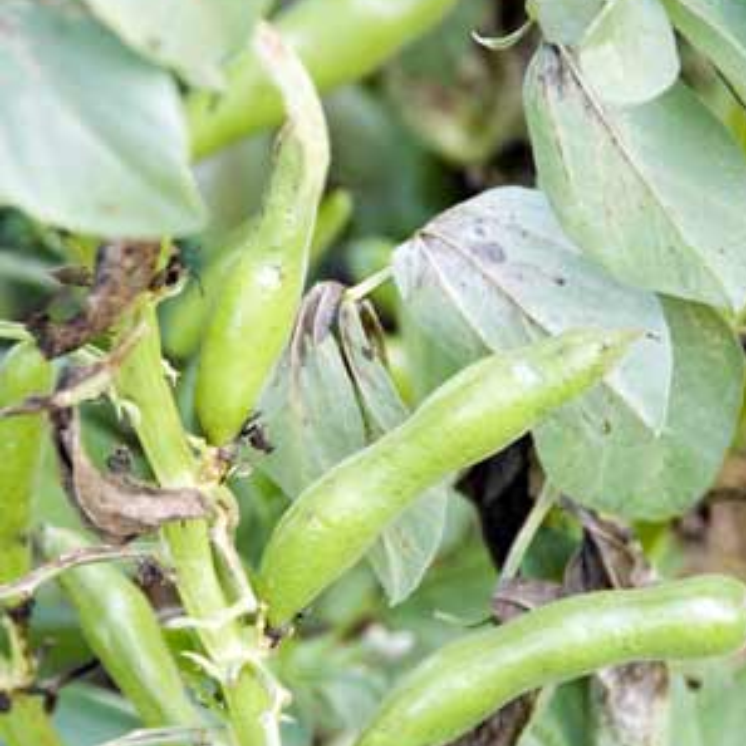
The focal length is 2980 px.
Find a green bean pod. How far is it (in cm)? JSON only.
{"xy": [546, 661], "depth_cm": 67.2}
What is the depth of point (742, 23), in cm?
66.9
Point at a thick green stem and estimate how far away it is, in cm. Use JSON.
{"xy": [194, 543], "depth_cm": 65.0}
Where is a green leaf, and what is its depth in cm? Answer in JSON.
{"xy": [342, 425], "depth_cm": 71.8}
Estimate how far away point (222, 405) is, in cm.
65.0
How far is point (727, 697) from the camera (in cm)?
84.6
